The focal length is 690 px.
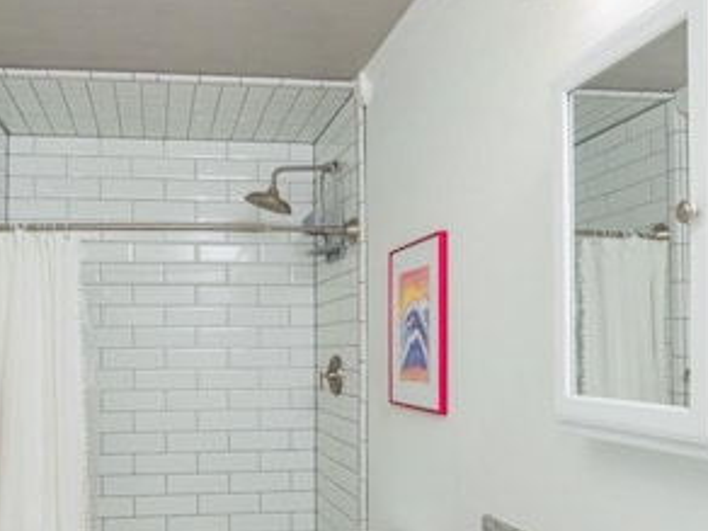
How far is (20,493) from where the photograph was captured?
6.91ft

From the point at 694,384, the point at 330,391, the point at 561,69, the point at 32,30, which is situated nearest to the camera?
the point at 694,384

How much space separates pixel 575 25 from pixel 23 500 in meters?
2.07

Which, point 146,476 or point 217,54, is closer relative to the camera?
point 217,54

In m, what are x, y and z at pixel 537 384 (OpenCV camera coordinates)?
(0.36, 0.25, 1.48)

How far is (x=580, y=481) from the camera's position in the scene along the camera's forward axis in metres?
1.32

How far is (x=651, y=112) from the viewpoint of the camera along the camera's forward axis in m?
1.14

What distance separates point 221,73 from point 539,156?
1451 millimetres

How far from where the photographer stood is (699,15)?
1013mm

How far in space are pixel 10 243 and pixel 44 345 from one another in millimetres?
374

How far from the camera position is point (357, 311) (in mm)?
2604

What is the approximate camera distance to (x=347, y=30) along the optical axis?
2300 millimetres

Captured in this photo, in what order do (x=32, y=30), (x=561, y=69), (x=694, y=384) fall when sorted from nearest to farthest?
(x=694, y=384) → (x=561, y=69) → (x=32, y=30)

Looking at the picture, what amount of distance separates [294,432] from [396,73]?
1675 mm

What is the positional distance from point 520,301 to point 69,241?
60.7 inches

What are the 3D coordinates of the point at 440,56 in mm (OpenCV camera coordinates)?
(211, -556, 2003)

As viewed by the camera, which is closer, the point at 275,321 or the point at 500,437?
the point at 500,437

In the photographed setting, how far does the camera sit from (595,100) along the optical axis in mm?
1273

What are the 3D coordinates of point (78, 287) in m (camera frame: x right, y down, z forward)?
(-0.97, 0.08, 2.28)

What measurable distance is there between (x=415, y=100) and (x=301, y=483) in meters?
1.85

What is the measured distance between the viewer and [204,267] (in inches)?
123

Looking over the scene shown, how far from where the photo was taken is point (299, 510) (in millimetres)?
3136

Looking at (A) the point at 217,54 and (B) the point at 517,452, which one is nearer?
(B) the point at 517,452
